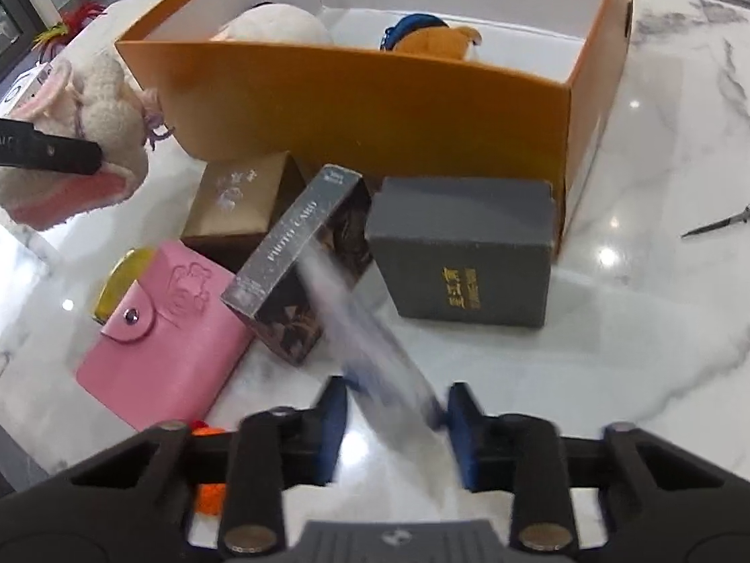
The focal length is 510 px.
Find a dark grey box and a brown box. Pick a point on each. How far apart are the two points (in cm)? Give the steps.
Dark grey box: pixel (462, 249), depth ≈ 19.1 cm
Brown box: pixel (241, 200), depth ≈ 26.3 cm
Offset in the image plane ≈ 11.4 cm
Depth offset = 26.3 - 19.1 = 7.2 cm
Distance = √(offset in the image plane² + depth offset²) = √(11.4² + 7.2²) = 13.5 cm
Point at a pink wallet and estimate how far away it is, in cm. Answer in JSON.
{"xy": [171, 346], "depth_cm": 24.5}
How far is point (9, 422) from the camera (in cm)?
26.7
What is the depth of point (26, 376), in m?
0.285
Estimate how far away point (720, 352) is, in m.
0.211
